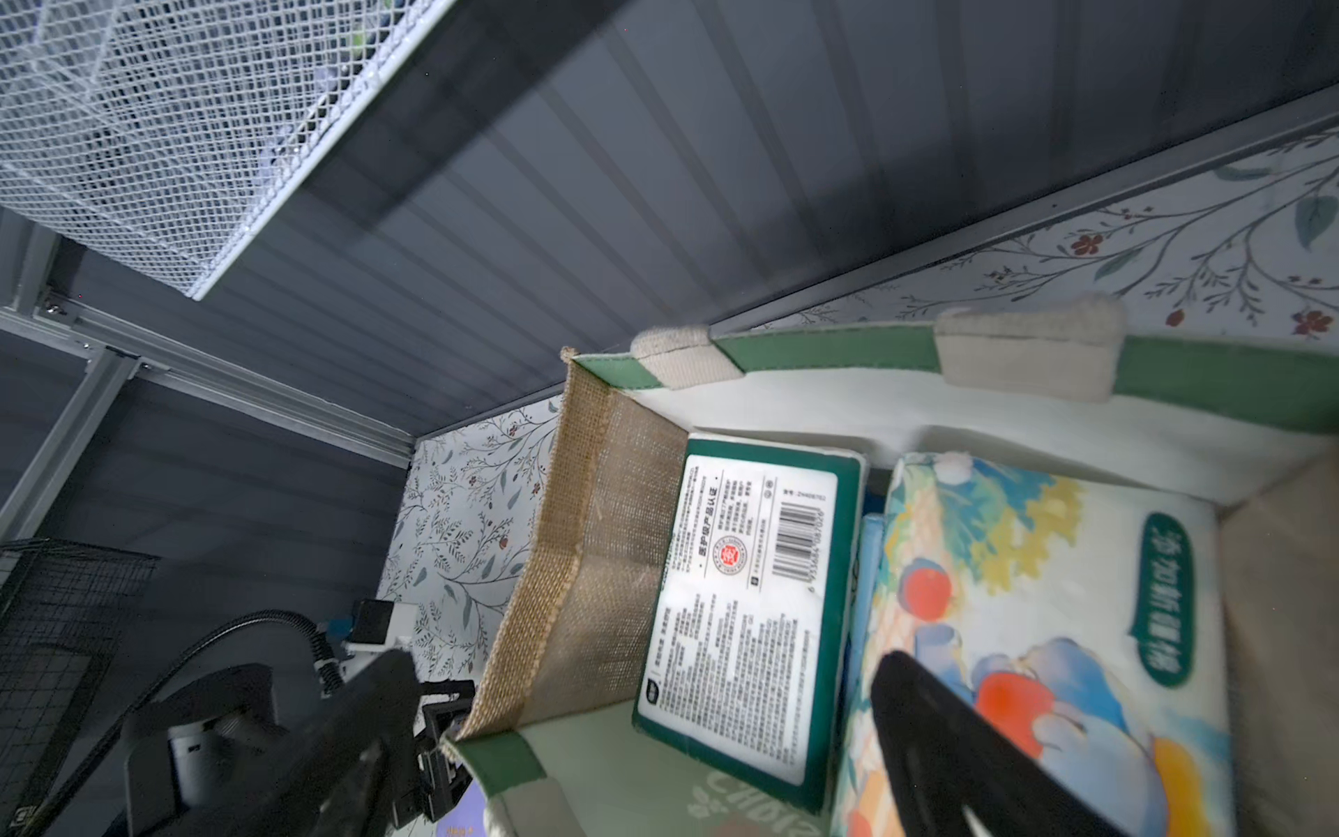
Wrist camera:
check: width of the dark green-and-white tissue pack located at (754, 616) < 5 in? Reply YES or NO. YES
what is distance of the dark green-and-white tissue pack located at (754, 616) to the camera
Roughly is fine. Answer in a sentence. The camera is 8 in from the dark green-and-white tissue pack located at (754, 616).
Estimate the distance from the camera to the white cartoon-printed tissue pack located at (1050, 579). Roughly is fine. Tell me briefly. Roughly 6 in.
